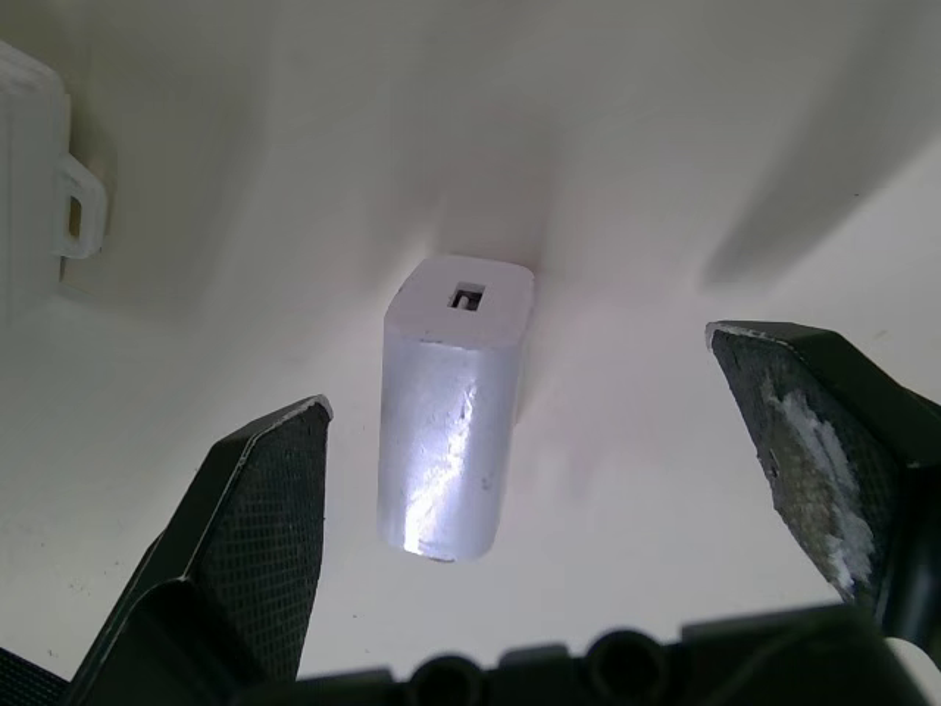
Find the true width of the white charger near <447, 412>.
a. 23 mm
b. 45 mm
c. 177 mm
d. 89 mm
a.
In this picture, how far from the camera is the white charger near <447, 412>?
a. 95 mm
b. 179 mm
a.
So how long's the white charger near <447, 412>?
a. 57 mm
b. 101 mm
a.
